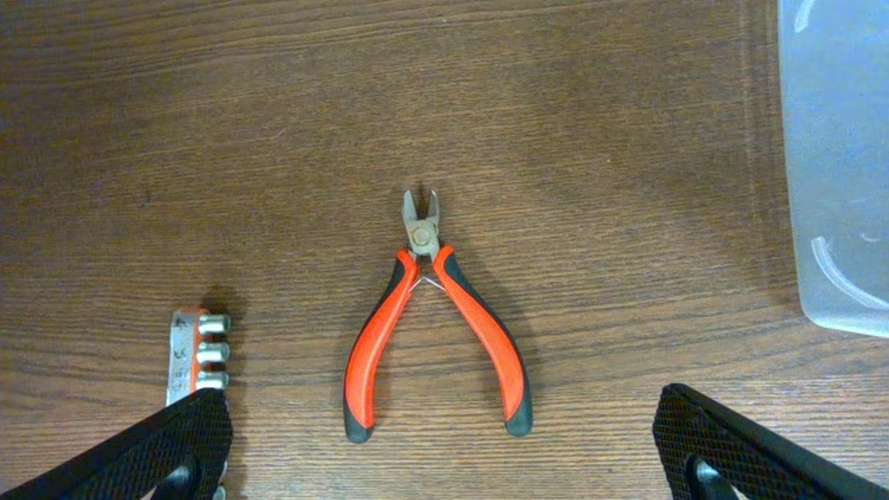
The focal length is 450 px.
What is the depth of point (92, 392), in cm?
21.4
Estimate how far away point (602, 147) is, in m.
0.198
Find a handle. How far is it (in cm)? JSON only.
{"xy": [489, 328], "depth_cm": 18.1}
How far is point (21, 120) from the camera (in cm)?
24.2
